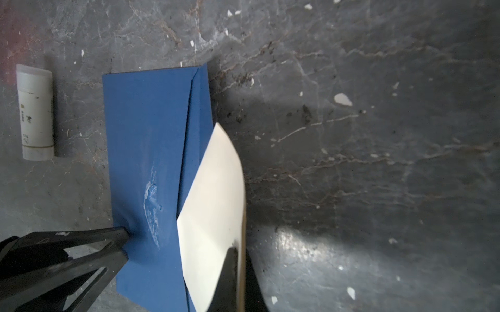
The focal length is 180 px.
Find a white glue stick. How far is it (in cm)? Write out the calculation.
Location: (36, 113)
Opposite edges: (34, 67), (37, 160)
Apparent size = √((37 - 34)² + (160 - 67)²) = 93 px
Real size ≈ 9.6 cm
Distance from the camera = focal length · real size / apparent size = 180 · 9.6 / 93 = 18.6 cm
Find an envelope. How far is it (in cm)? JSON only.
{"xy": [146, 121], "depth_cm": 14.9}
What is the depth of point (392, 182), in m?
0.09
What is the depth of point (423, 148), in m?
0.08
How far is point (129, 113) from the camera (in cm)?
15.6
